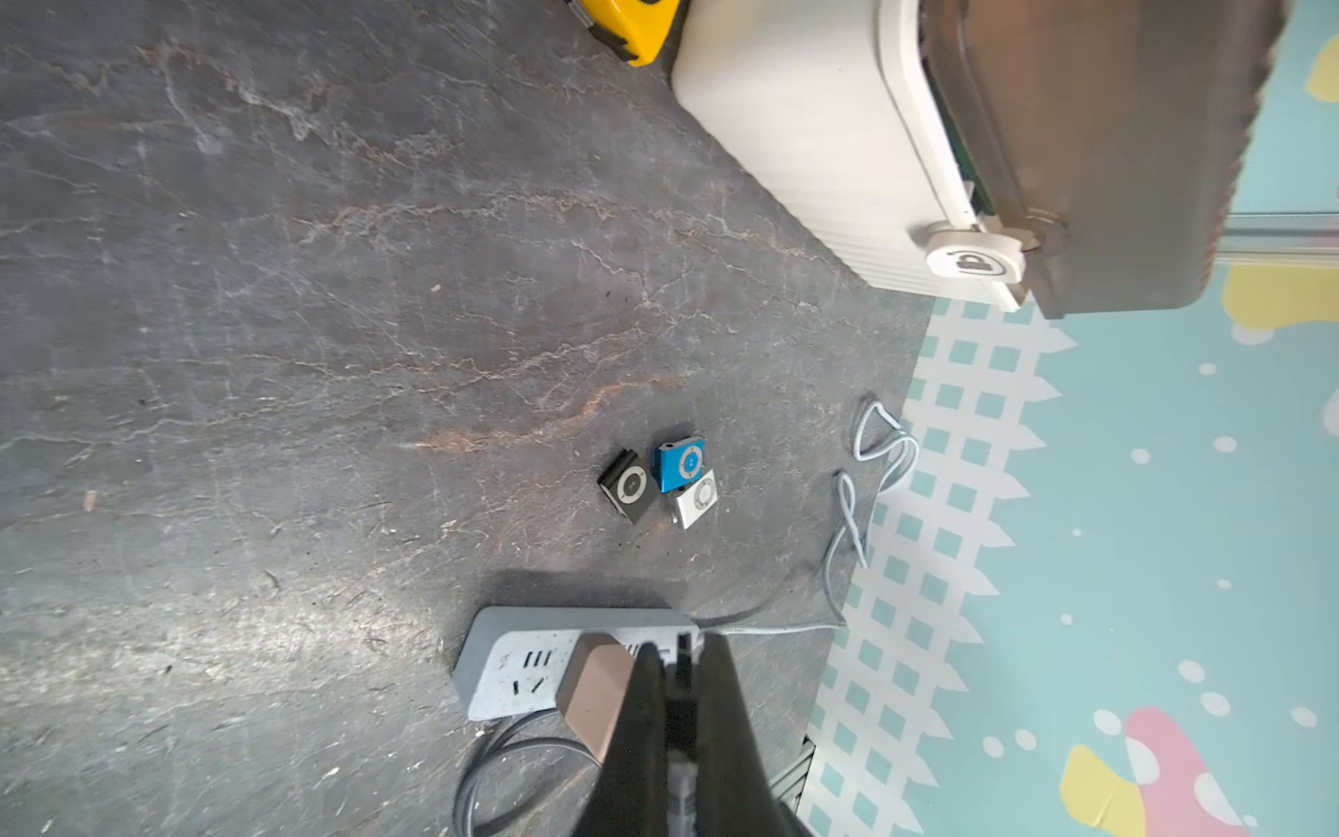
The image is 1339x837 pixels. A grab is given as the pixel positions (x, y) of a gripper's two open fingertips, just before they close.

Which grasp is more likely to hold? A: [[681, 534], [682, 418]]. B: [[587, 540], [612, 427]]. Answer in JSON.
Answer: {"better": "A", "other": "slips"}

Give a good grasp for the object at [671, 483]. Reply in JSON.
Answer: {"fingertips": [[656, 515], [665, 425]]}

